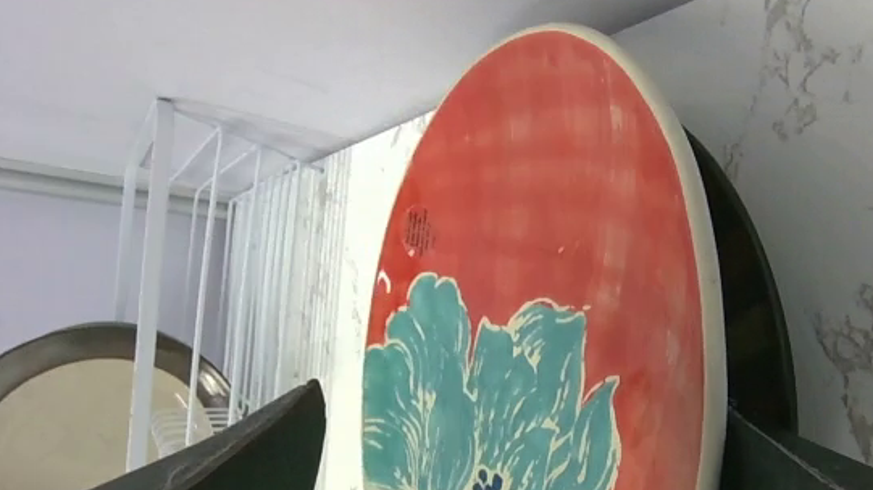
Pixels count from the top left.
**Identify whether the plate at pixel 539,424 is left or right of the gripper in the image.**
Right.

**How far past the fingertips, in the pointing direction, is the plate at pixel 539,424, in cm?**
~1.7 centimetres.

